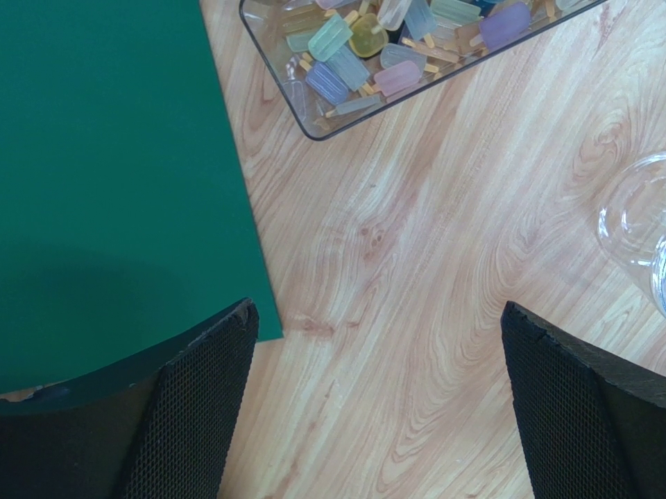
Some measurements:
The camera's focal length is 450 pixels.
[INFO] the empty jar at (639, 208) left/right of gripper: right
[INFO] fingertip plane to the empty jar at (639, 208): 13.5 cm
